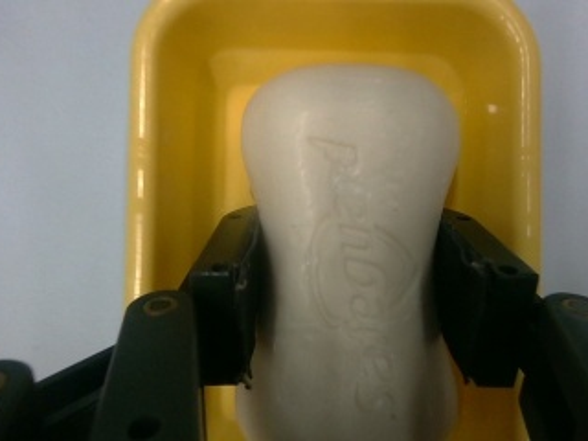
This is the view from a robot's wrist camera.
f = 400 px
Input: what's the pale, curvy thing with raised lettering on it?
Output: it looks like a bar of soap.
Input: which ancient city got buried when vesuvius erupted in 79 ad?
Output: pompeii was buried by that eruption, along with nearby herculaneum.
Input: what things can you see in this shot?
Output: there's a whitish bar of soap, a yellow tray, black gripper fingers and a pale surface underneath.
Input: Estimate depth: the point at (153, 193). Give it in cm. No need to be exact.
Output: ~10 centimetres
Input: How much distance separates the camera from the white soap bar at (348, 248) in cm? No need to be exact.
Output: ~7 centimetres
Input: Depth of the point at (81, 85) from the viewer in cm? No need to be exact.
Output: ~13 centimetres
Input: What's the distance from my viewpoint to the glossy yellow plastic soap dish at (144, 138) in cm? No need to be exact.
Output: ~9 centimetres
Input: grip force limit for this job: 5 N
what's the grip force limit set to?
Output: 5 N
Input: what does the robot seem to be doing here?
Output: it seems to be gripping the object in front of it, either to pick it up or set it down.
